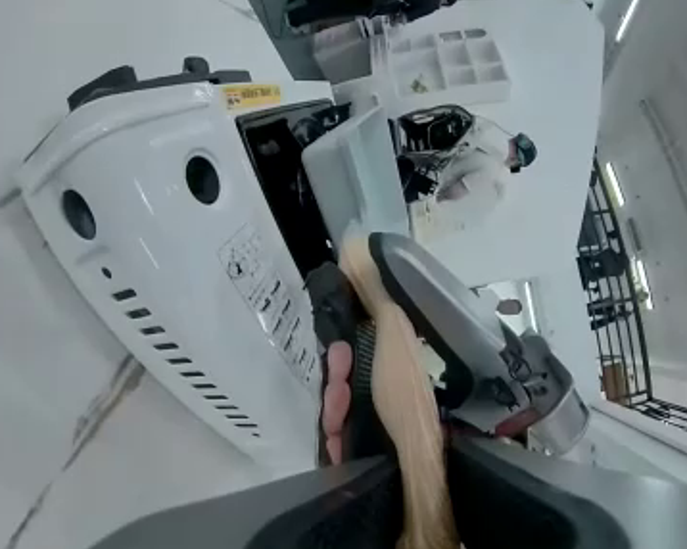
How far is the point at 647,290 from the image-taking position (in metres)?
3.75

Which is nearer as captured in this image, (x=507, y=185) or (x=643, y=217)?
(x=507, y=185)

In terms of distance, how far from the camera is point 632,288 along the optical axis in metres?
2.89

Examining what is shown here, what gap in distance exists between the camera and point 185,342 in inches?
5.66

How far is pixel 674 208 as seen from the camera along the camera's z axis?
3.01 metres

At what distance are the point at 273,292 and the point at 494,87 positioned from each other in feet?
10.36

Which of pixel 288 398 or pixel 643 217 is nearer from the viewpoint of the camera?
pixel 288 398

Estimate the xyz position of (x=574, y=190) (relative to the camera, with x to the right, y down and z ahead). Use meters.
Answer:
(2.057, -0.839, 2.069)

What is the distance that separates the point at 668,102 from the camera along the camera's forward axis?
263.8 cm

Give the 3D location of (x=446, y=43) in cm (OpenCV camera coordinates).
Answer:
(89.1, -244.5, 248.1)

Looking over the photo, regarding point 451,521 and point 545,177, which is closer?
point 451,521

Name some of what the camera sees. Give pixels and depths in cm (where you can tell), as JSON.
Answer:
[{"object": "stove", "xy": [144, 250]}, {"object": "handle", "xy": [425, 459], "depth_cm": 8.6}]

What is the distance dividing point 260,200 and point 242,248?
1.50 inches

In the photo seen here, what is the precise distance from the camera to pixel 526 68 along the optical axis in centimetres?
226.9

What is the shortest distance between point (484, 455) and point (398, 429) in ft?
0.10

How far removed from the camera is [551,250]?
2.17 meters

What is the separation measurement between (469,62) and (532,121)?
90.3cm

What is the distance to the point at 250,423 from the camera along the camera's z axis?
186mm
